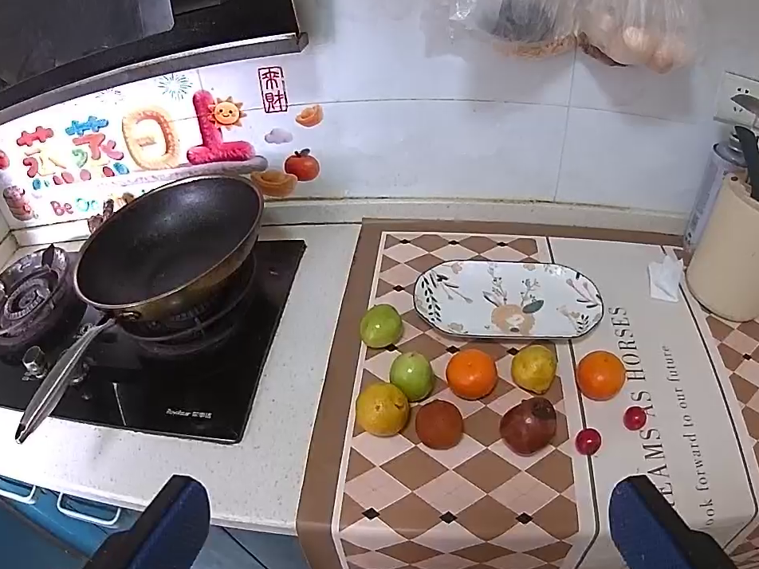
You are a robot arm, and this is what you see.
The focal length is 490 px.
<question>Which is smaller in the real world: the yellow fruit near (x=379, y=407) or the oval floral plate near (x=467, y=300)?</question>
<answer>The yellow fruit</answer>
<question>Vertical direction only, in the image: which way is the oval floral plate near (x=467, y=300) from the yellow fruit near (x=379, y=407), up or down?</question>
<answer>Up</answer>
<question>Vertically in the frame, which direction is the brown fruit near (x=441, y=425) from the oval floral plate near (x=467, y=300): down or up?</question>
<answer>Down</answer>
